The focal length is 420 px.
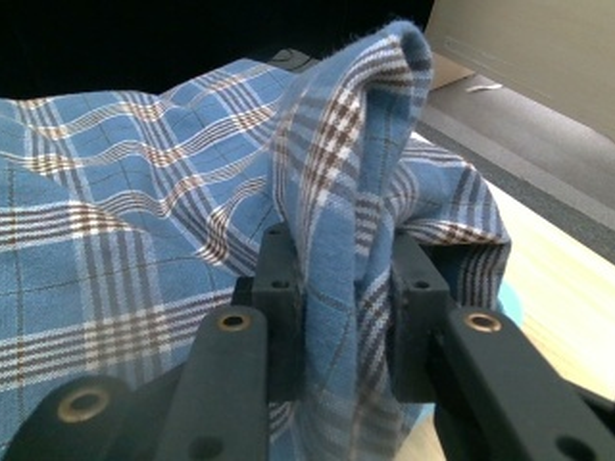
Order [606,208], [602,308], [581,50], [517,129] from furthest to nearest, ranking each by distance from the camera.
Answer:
[517,129] > [606,208] > [581,50] > [602,308]

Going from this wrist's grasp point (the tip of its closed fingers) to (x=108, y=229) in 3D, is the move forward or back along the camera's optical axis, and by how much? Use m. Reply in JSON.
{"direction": "forward", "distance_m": 0.026}

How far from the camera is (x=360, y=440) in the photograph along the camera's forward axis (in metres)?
0.089

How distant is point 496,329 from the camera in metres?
0.071

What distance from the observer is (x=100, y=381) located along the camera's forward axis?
0.061 meters

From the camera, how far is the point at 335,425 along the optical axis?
0.277 feet

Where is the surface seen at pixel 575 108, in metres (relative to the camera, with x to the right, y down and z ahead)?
(0.786, -0.359, 1.242)

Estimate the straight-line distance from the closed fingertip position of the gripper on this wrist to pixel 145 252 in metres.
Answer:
0.067

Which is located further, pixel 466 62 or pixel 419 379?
pixel 466 62

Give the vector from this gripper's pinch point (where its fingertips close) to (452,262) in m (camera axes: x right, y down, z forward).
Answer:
(0.036, 0.003, 0.008)

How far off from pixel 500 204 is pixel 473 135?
139.4cm

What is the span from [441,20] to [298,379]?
64.15 inches

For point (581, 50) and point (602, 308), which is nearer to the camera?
point (602, 308)

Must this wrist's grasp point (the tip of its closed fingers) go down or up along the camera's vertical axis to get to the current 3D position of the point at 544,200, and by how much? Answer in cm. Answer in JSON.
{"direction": "up", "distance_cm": 10.4}

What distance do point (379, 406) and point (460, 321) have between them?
0.096 feet

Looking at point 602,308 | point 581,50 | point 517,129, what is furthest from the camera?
point 517,129

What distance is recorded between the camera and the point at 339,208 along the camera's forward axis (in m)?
0.078

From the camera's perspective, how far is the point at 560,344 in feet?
0.819

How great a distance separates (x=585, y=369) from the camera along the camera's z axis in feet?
0.787

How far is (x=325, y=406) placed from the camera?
84 millimetres

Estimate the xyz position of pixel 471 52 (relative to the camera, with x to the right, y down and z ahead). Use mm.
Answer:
(552, -599, 1416)

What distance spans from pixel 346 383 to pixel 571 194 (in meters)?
1.590

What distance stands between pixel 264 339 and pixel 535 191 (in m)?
1.544

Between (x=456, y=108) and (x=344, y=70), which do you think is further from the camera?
(x=456, y=108)

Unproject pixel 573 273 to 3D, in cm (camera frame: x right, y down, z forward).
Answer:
(18.2, 3.0, 29.0)

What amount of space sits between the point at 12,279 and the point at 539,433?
12.8 centimetres

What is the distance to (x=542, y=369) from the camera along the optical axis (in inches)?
2.39
